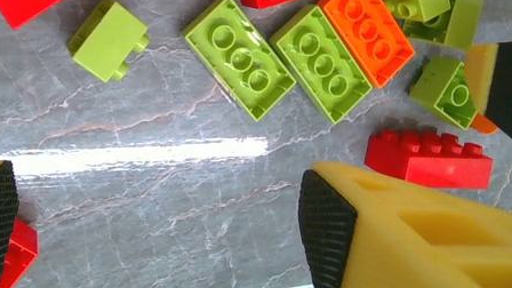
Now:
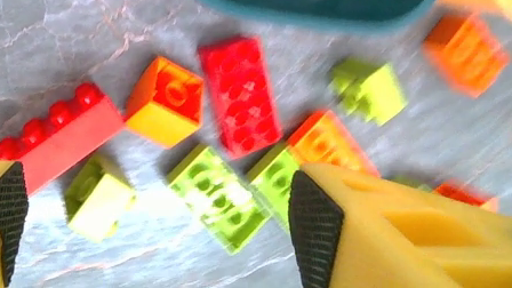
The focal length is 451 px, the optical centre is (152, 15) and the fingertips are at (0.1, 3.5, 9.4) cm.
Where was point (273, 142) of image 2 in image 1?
[302, 0]
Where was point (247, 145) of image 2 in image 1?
out of view
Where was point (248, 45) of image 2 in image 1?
out of view
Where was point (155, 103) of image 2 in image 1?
out of view
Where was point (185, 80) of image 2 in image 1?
out of view
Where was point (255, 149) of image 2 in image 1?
[282, 2]
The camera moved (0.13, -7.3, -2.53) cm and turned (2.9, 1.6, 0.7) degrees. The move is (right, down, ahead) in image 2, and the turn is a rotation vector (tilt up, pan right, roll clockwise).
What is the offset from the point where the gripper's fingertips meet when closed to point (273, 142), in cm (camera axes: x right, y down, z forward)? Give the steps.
Match in image 1: (302, 0)
Lens distortion: small
Without the rotation = (302, 0) rotated by (-2.9, -1.6, -0.7) degrees = (288, 21)
Disparity in y = 21 - 142 = -121 px
Pixels from centre = 21 - 15 = 6 px
Depth = (focal length * move down - pixels from centre * move ahead) / disparity = (451 * (-7.3) - 6 * (-2.53)) / (-121) = (-3292.3 - (-15.18)) / (-121) = -3277.12 / (-121) = 27.1 cm
Right of the camera = (x - centre x) * depth / focal length = (273 - 152) * 27.1 / 451 = 7.3 cm
Down from the camera = (y - centre y) * depth / focal length = (142 - 15) * 27.1 / 451 = 7.6 cm
Offset = (right, down, depth) - fingertips = (7.3, 7.6, 27.1) - (0.1, 3.5, 9.4) = (7.2, 4.1, 17.7) cm
Would closing now pinch that exact spot? no
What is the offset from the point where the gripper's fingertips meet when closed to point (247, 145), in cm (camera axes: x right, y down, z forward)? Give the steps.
Match in image 1: out of view, so can't triangulate
Depth by eye: about 25.4 cm
Right of the camera = (x - centre x) * depth / focal length = (247 - 152) * 25.4 / 451 = 5.4 cm
Down from the camera = (y - centre y) * depth / focal length = (145 - 15) * 25.4 / 451 = 7.3 cm
Offset = (right, down, depth) - fingertips = (5.4, 7.3, 25.4) - (0.1, 3.5, 9.4) = (5.3, 3.8, 16.0) cm
Would closing now pinch that exact spot? no
